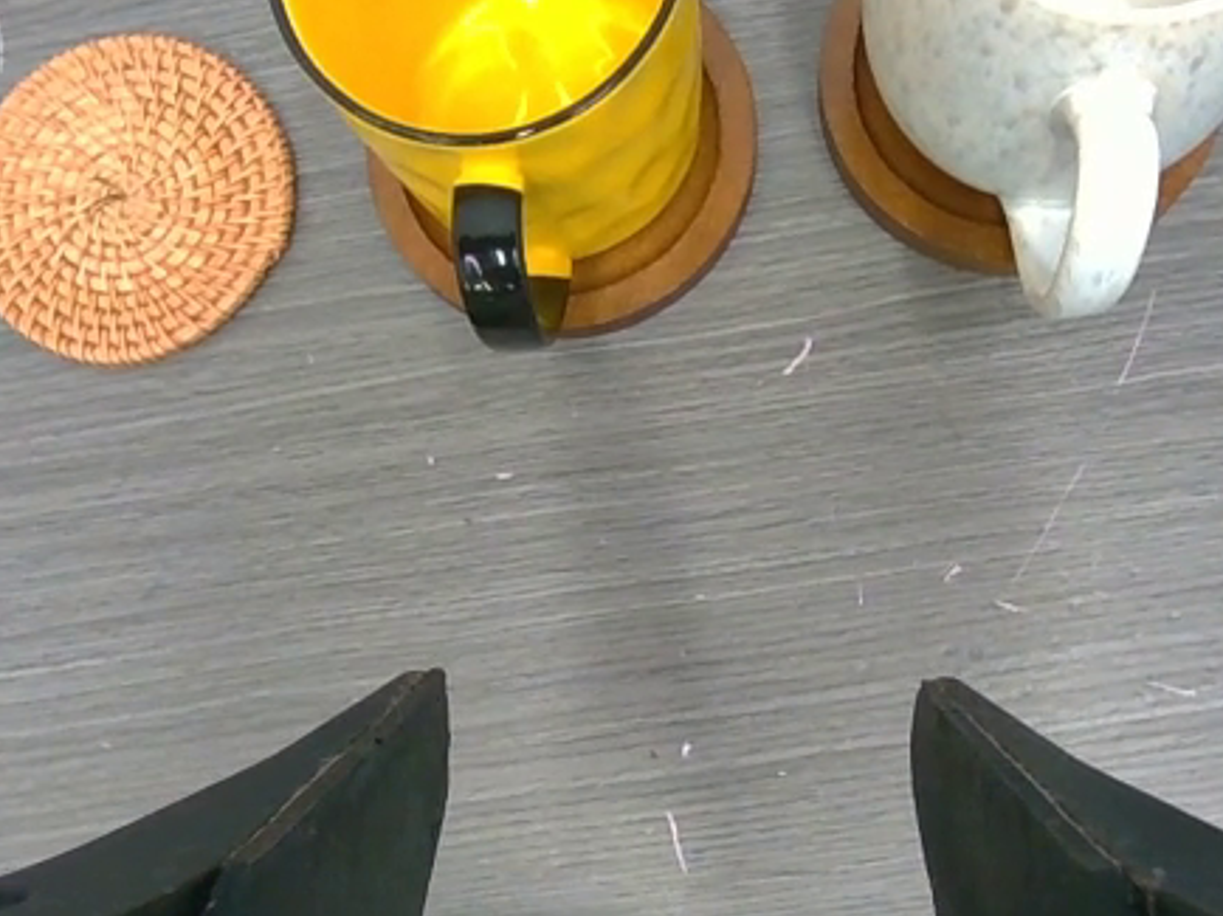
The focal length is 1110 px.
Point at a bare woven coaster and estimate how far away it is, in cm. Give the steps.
Position in the image: (128, 187)
Opposite edges: (6, 319), (245, 80)
Size in pixels = sqrt((245 - 6)^2 + (319 - 80)^2) = 338 px
True size: about 9.8 cm
Distance = focal length * true size / size in pixels = 1110 * 9.8 / 338 = 32.2 cm
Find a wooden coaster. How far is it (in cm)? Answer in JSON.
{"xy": [624, 286], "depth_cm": 29.9}
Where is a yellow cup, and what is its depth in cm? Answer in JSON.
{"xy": [497, 32], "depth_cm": 29.0}
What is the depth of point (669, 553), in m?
0.30
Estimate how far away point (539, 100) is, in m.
0.29
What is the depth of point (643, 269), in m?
0.30
